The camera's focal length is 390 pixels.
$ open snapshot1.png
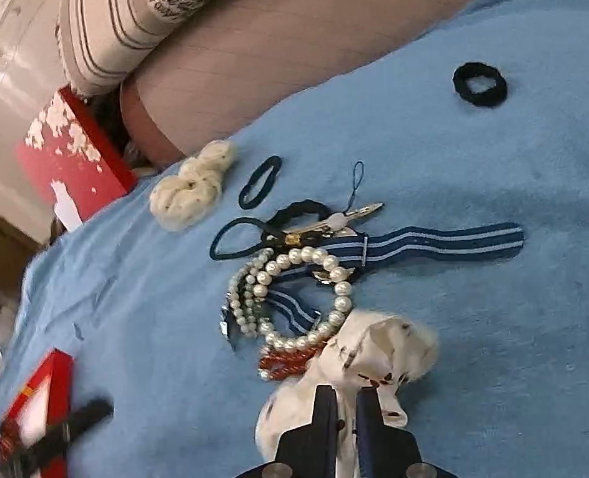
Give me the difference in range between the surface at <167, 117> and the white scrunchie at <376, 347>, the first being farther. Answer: Roughly 45 centimetres.
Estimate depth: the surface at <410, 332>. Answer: Roughly 14 centimetres.
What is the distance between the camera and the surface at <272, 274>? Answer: Roughly 25 centimetres.
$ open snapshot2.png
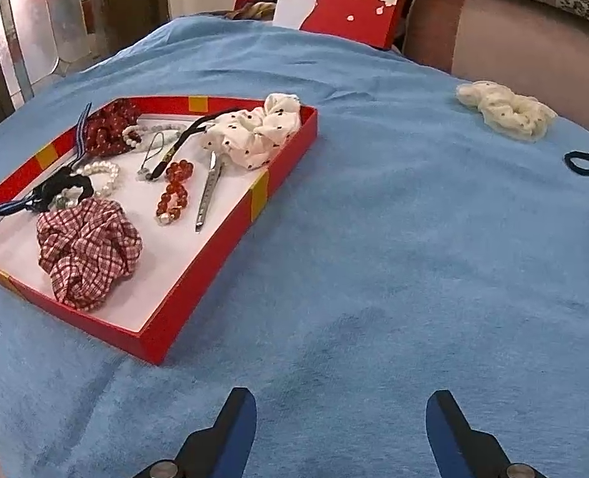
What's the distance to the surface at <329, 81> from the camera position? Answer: Roughly 48 centimetres.
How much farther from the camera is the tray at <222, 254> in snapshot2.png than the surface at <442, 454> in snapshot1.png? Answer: 10 centimetres.
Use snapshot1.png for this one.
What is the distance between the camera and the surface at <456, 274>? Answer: Roughly 19 centimetres.
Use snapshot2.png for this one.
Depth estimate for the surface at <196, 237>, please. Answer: Roughly 26 centimetres.
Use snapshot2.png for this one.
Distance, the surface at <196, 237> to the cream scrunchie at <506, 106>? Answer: Roughly 38 centimetres.
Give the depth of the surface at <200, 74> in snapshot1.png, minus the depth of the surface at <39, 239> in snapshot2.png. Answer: 29 centimetres.
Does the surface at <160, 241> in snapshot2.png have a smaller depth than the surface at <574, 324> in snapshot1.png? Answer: No.
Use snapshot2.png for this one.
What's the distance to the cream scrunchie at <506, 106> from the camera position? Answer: Roughly 39 centimetres.
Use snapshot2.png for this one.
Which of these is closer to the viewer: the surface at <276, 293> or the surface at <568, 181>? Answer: The surface at <276, 293>.
